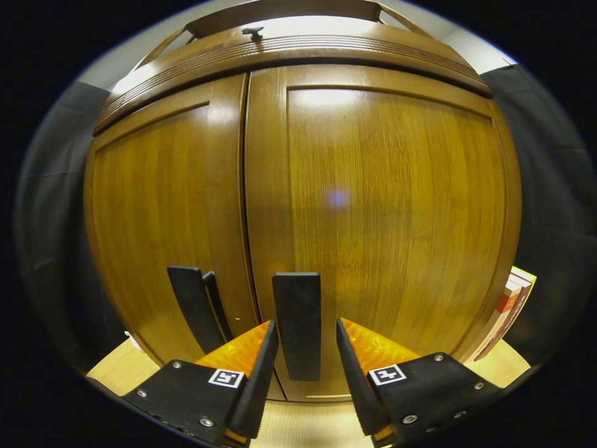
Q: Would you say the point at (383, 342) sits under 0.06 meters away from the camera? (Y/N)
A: N
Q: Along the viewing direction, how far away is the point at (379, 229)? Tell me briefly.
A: 0.143 meters from the camera.
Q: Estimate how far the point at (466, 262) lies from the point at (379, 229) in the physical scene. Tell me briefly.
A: About 0.111 meters.
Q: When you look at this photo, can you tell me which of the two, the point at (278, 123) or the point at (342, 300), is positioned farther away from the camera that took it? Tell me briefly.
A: The point at (342, 300) is more distant.
